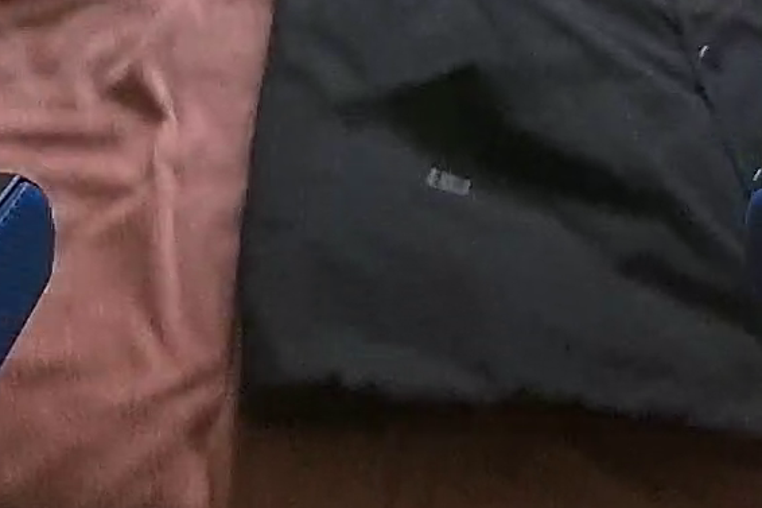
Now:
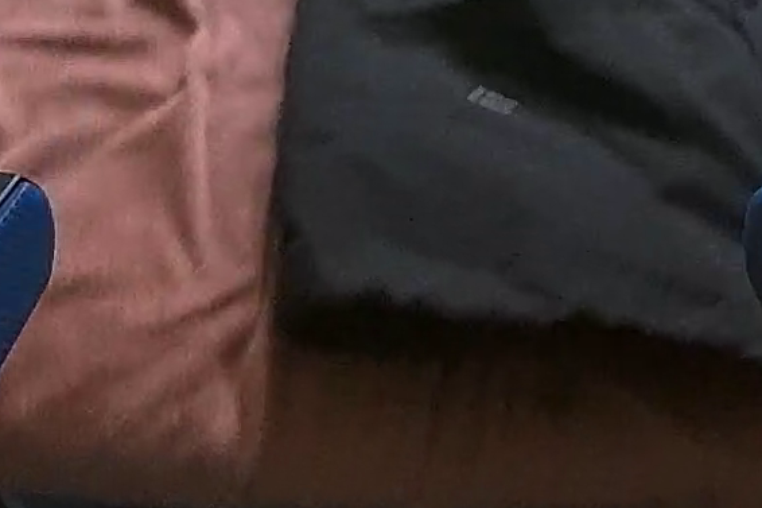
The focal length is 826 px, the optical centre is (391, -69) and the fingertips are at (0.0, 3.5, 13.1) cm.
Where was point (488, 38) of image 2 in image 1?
[447, 120]
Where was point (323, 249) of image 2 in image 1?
[282, 336]
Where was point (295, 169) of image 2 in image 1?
[257, 258]
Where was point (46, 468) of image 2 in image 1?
out of view
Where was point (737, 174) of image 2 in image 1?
[691, 245]
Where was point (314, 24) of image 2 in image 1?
[278, 111]
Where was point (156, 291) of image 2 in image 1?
[128, 375]
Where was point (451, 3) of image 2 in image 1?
[412, 85]
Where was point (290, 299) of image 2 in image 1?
[251, 385]
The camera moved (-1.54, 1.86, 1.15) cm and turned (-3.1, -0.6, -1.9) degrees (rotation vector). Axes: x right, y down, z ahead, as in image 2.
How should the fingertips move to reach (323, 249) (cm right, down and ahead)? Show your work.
Same point in image 1: (282, 336)
Lens distortion: too large to triangulate
Depth by eye ≈ 22.2 cm
Right of the camera ≈ -1.9 cm
Down from the camera ≈ 9.0 cm
Offset = (right, down, depth) - fingertips = (-1.9, 9.0, 22.2) - (0.0, 3.5, 13.1) = (-1.9, 5.5, 9.1) cm
Between the fingers? no
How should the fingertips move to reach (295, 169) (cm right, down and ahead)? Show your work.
Same point in image 1: (257, 258)
Lens distortion: too large to triangulate
Depth by eye ≈ 25.3 cm
Right of the camera ≈ -3.0 cm
Down from the camera ≈ 7.5 cm
Offset = (right, down, depth) - fingertips = (-3.0, 7.5, 25.3) - (0.0, 3.5, 13.1) = (-3.0, 4.0, 12.2) cm
Between the fingers? no
